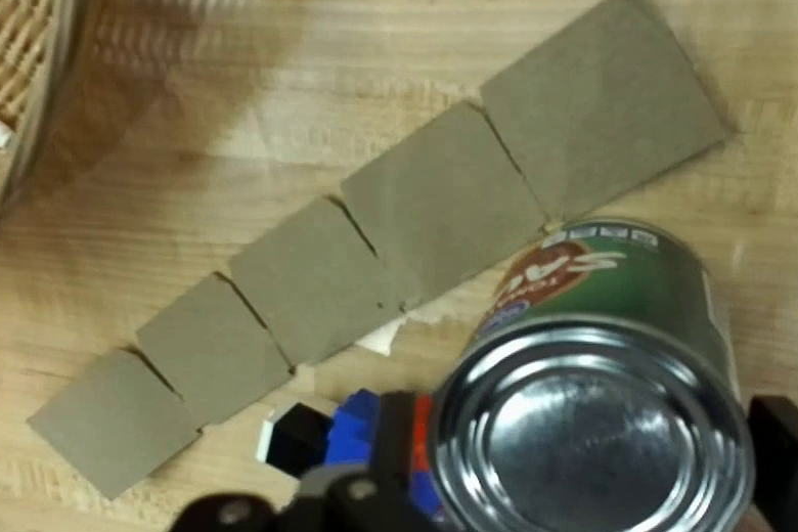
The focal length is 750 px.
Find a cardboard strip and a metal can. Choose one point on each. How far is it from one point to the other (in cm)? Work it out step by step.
Cardboard strip: pixel (602, 113), depth ≈ 19.2 cm
Metal can: pixel (592, 455), depth ≈ 15.4 cm
Difference in the image plane ≈ 8.3 cm
Depth difference = 19.2 − 15.4 = 3.8 cm
Total distance = √(difference in the image plane² + depth difference²) = √(8.3² + 3.8²) = 9.1 cm
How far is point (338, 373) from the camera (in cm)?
25.5
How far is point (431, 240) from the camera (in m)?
0.222
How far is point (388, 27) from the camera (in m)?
0.203
